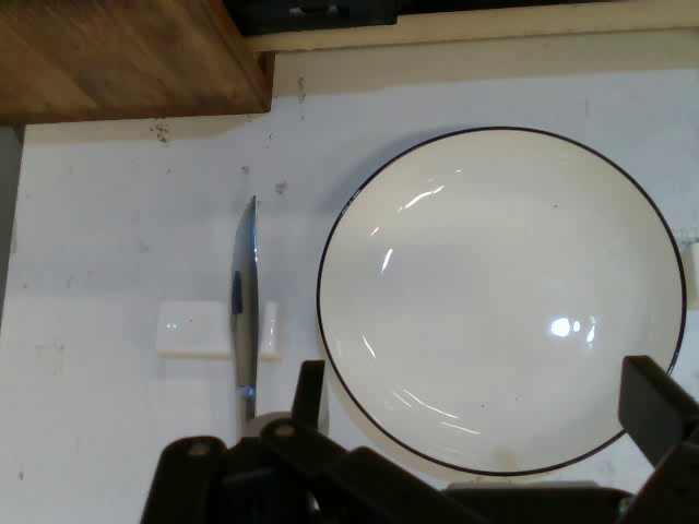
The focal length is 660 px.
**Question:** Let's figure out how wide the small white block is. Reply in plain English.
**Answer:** That'd be about 0.043 meters.

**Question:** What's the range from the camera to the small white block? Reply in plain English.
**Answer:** Maybe 0.378 meters.

